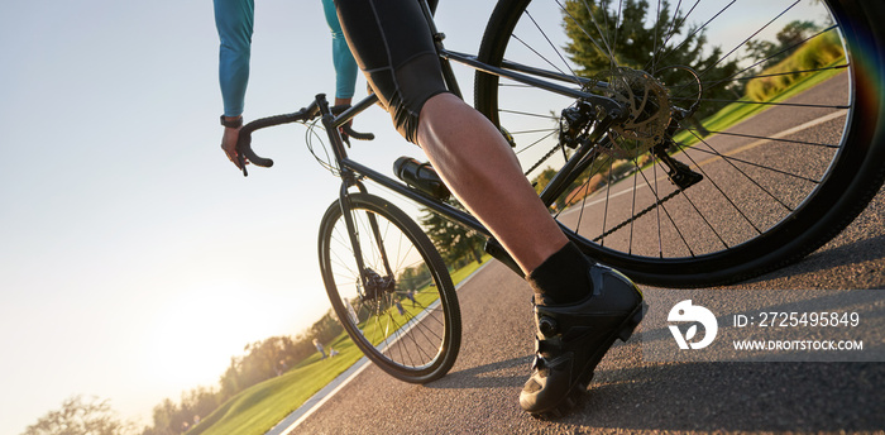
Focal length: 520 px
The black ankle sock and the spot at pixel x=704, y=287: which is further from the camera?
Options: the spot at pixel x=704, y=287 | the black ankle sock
the spot at pixel x=704, y=287
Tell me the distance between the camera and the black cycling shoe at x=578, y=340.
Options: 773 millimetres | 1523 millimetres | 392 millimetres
773 millimetres
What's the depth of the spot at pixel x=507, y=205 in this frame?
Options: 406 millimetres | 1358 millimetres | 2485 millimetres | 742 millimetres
742 millimetres
